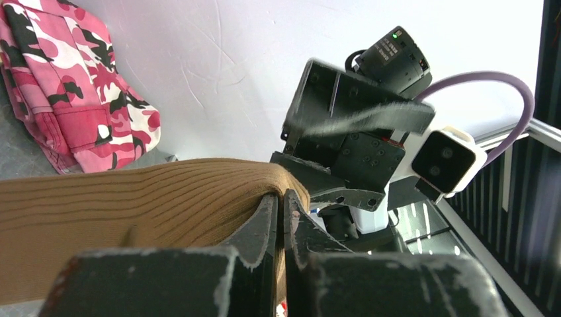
Please tell me the depth of point column 303, row 127 as seen from the camera. I need it in mm. Answer in JSON.
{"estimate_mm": 147}
Tell me the distance from the viewpoint to point column 42, row 55. I need it in mm. Answer in JSON.
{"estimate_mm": 396}
How far away from the viewer does point column 293, row 70 sit in mm? Answer in JSON.
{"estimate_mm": 658}
Taking depth into account, what's the distance between point column 460, row 20 and point column 329, row 176 in mm? Answer in JSON.
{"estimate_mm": 620}
